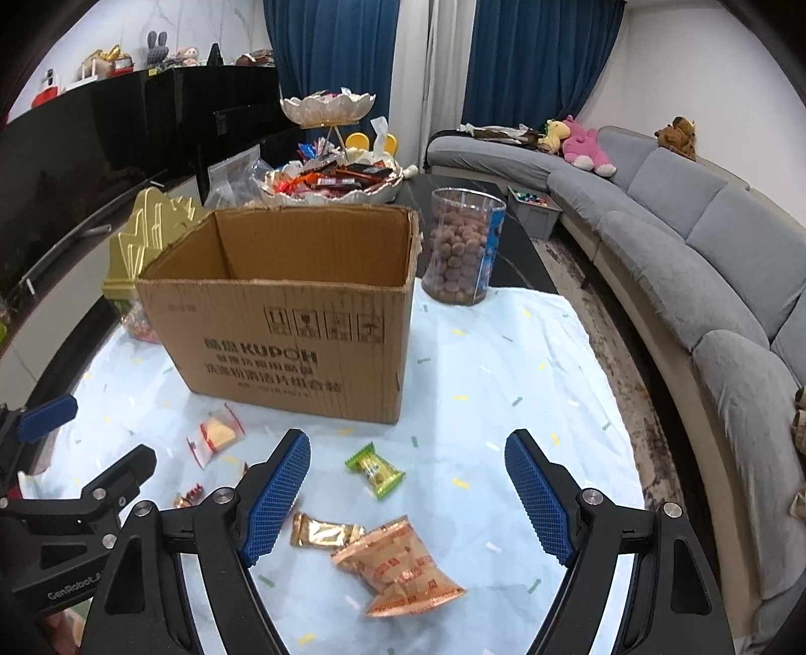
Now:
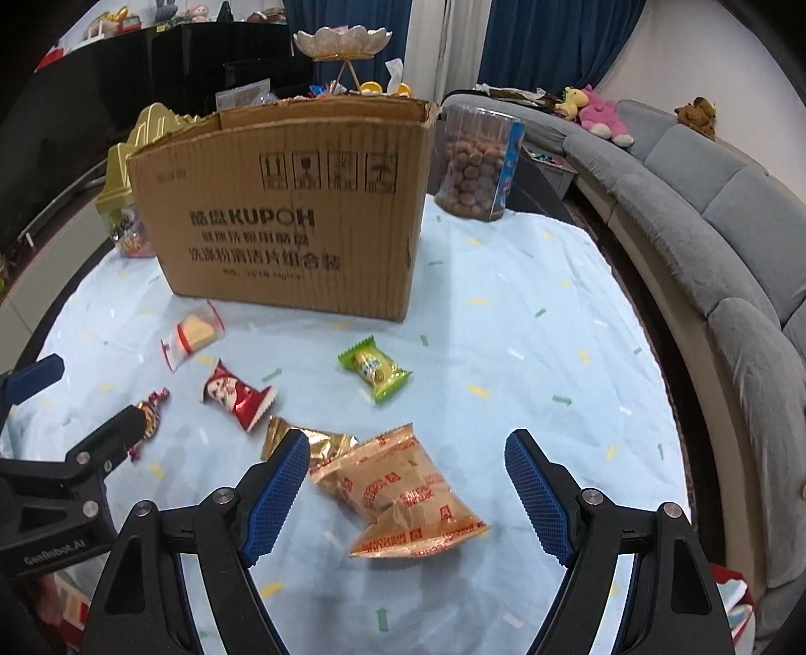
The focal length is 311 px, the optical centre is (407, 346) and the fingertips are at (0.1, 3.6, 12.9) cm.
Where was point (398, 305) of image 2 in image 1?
[392, 414]
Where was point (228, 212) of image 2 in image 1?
[240, 344]
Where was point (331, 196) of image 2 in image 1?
[330, 344]
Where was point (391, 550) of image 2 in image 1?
[395, 610]
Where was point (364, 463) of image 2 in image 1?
[372, 547]
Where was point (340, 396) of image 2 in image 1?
[349, 493]
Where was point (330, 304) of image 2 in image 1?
[334, 413]
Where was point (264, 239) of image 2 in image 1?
[274, 367]
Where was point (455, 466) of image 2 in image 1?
[442, 545]
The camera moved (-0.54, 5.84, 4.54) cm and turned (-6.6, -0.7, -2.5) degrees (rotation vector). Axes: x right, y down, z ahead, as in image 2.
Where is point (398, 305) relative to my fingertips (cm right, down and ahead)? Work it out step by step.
In image 1: (392, 414)
Lens distortion: small
With the camera's turn undone = (392, 414) rotated by (6.6, 0.7, 2.5) degrees = (394, 377)
Shift in y = 377 - 305 = 72 px
Pixels from centre = 377 - 346 = 31 px
Depth = (focal length · move down - pixels from centre · move ahead) / shift = (311 · 5.84 - 31 · 4.54) / 72 = (1816.24 - 140.74) / 72 = 1675.5 / 72 = 23.3 cm
Right of the camera = (x - centre x) · depth / focal length = (398 - 407) · 23.3 / 311 = -0.7 cm
Down from the camera = (y - centre y) · depth / focal length = (305 - 346) · 23.3 / 311 = -3.1 cm
Offset = (right, down, depth) - fingertips = (-0.7, -3.1, 23.3) - (0.1, 3.6, 12.9) = (-0.8, -6.7, 10.4) cm
Would closing now pinch that exact spot? no
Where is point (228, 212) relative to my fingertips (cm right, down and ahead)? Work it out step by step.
In image 1: (240, 344)
Lens distortion: too large to triangulate
Depth by eye ≈ 17.0 cm
Right of the camera ≈ -12.0 cm
Down from the camera ≈ -9.0 cm
Offset = (right, down, depth) - fingertips = (-12.0, -9.0, 17.0) - (0.1, 3.6, 12.9) = (-12.1, -12.6, 4.1) cm
Would closing now pinch that exact spot? no
